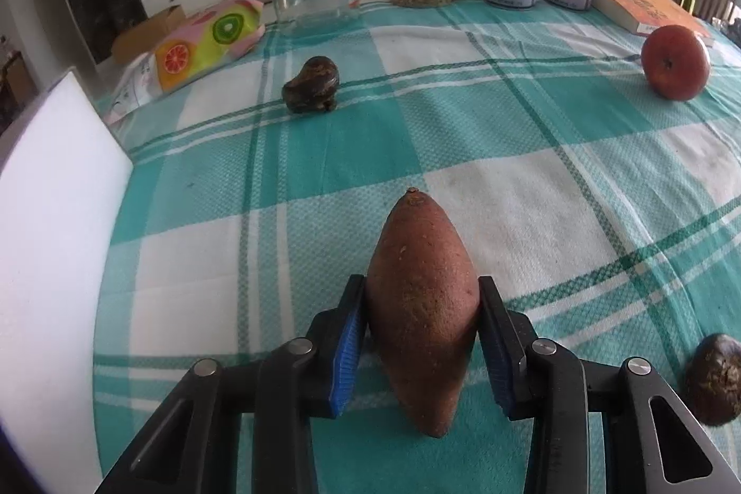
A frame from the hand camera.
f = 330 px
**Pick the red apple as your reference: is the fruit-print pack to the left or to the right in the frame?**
Left

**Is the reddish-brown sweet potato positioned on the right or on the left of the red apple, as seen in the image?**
Left

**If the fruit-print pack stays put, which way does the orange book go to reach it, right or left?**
Left

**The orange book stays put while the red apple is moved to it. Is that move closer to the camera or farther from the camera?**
Farther

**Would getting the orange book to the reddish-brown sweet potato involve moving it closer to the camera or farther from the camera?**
Closer

